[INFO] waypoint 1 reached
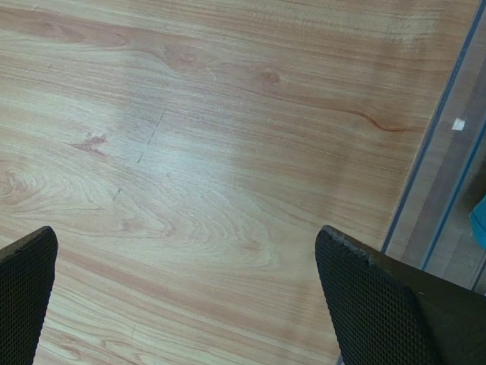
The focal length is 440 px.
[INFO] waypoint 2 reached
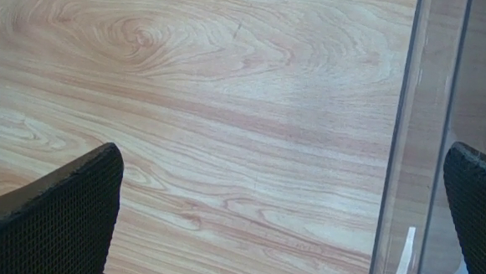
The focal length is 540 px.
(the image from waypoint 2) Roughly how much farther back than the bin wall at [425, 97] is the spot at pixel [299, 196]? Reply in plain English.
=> The spot at pixel [299, 196] sits deeper in the scene than the bin wall at [425, 97], by 0.045 metres.
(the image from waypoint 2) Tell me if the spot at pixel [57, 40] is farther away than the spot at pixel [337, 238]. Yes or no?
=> Yes
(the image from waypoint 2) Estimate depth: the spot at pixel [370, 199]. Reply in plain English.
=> The camera is separated from the spot at pixel [370, 199] by 0.280 metres.
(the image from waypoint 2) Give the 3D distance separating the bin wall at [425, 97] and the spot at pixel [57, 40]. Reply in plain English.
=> Taking depth into account, the bin wall at [425, 97] and the spot at pixel [57, 40] are 0.274 metres apart.
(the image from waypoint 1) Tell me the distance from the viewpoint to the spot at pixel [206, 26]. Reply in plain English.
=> The photo places the spot at pixel [206, 26] at a depth of 0.223 metres.
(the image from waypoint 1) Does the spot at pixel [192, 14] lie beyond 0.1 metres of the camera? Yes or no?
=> Yes
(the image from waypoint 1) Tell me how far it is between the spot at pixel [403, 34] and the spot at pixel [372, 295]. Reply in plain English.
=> The distance from the spot at pixel [403, 34] to the spot at pixel [372, 295] is 0.142 metres.
